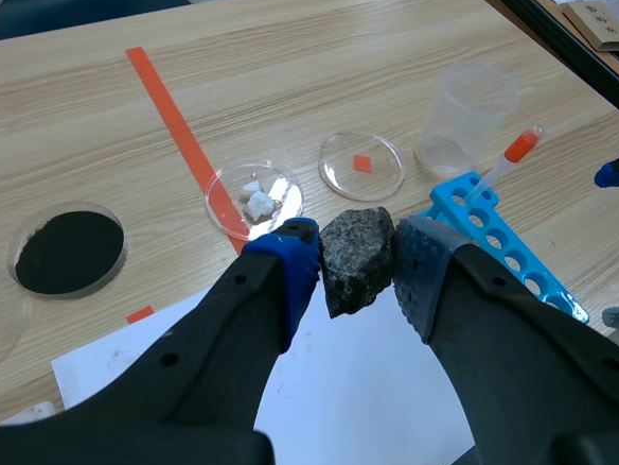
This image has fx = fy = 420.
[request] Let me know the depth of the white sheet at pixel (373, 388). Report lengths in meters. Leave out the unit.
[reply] 0.32
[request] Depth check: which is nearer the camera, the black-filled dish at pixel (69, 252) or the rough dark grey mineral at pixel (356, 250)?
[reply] rough dark grey mineral
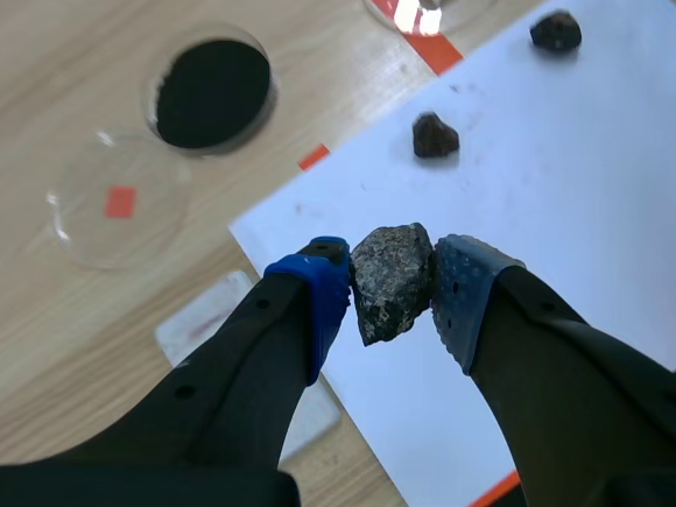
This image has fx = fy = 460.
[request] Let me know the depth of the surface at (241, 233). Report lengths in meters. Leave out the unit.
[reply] 0.28
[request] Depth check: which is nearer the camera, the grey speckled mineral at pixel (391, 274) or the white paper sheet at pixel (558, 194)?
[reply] grey speckled mineral
